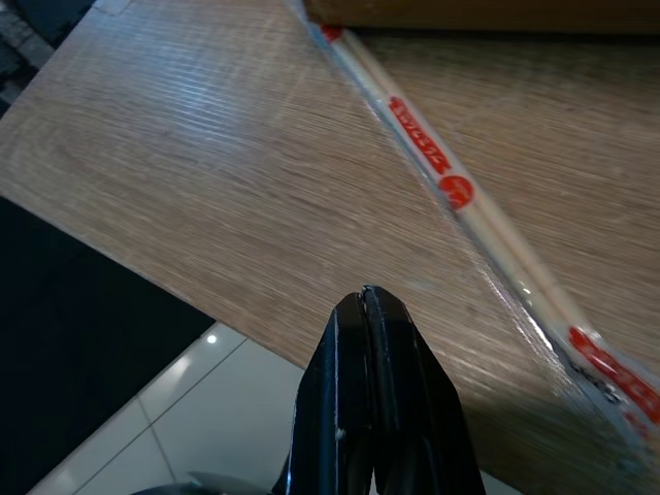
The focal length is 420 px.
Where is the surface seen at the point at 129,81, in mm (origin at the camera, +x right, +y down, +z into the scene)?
(-102, -82, 211)

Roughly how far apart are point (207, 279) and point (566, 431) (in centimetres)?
10.7

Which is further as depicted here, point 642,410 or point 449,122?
point 449,122

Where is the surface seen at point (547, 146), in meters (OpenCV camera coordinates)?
(0.061, -0.027, 0.116)

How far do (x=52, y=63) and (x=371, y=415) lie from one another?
0.287 metres

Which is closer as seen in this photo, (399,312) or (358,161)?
(399,312)

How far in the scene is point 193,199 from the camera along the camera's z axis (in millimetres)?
151

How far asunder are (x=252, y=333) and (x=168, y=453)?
0.897 metres

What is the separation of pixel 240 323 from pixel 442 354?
0.061m

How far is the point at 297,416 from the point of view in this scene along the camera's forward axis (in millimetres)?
76

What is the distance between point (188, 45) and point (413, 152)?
138 mm

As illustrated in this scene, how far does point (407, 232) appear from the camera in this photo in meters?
0.128

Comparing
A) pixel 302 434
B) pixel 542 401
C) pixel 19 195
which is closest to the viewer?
pixel 302 434

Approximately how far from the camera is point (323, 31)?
0.524 ft

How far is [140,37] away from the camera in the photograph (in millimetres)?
225

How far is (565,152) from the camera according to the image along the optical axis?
0.371 ft

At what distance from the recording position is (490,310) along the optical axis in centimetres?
11.1

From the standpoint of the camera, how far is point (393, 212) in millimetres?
132

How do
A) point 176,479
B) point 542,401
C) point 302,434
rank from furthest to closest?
point 176,479
point 542,401
point 302,434

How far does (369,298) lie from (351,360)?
0.098 feet

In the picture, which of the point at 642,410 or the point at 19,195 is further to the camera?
the point at 19,195

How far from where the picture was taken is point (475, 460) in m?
0.065

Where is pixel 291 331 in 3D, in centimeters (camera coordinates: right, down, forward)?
(-1.1, 2.6, 12.3)
